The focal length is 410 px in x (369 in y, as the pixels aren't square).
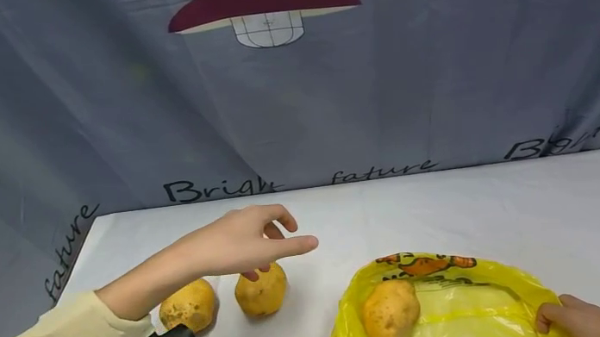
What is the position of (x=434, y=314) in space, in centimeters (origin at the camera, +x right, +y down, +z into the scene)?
(17.6, 21.2, 51.9)

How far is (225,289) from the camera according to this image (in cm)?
61.2

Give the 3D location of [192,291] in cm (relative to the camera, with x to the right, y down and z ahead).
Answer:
(-13.9, 17.9, 55.1)

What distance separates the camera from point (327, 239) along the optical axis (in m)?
0.644

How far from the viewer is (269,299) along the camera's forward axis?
54.5 centimetres

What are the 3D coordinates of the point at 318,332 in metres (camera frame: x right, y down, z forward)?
(0.025, 0.236, 0.531)

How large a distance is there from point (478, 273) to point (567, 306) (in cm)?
10.5

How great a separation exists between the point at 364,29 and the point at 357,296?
14.37 inches

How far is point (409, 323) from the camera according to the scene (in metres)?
0.481

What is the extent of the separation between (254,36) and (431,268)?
0.391 m

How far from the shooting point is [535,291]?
467 millimetres

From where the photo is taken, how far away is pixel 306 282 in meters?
0.594

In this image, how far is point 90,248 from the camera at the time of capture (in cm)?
70.9

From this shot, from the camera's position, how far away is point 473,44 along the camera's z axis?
0.485 metres

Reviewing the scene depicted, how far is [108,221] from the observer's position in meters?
0.751

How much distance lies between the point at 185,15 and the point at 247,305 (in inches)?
15.30

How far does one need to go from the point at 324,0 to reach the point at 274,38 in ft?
0.246
